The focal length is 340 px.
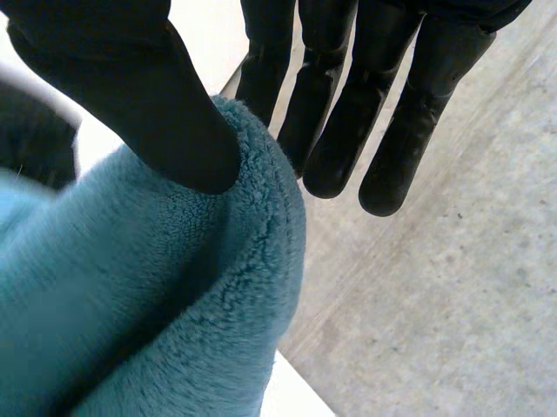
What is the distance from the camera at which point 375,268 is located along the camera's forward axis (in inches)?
25.67

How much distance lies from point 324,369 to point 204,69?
72.3cm

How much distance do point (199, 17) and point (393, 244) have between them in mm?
634

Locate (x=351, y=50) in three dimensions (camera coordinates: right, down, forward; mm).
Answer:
(170, -350, 769)

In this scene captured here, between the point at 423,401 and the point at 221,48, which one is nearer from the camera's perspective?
the point at 423,401

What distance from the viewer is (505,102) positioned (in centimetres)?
60.8

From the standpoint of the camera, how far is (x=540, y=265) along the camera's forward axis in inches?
21.23

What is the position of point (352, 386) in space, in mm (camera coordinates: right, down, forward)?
(141, 333, 627)

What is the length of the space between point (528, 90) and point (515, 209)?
8.44 inches

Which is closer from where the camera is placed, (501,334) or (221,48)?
(501,334)

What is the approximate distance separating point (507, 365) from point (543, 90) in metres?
0.463

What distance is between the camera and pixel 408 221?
25.28 inches

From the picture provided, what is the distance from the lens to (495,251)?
570mm

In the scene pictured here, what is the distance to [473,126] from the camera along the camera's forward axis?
624 mm

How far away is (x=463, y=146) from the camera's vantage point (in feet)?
2.051

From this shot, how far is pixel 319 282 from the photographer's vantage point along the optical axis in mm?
695

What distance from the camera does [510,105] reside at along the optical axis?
603 mm

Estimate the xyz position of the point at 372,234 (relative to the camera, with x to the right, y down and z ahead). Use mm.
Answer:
(188, 57, 667)

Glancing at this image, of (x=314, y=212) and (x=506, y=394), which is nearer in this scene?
(x=506, y=394)

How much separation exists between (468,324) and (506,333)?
0.053m

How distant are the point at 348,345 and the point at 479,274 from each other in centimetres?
26.3
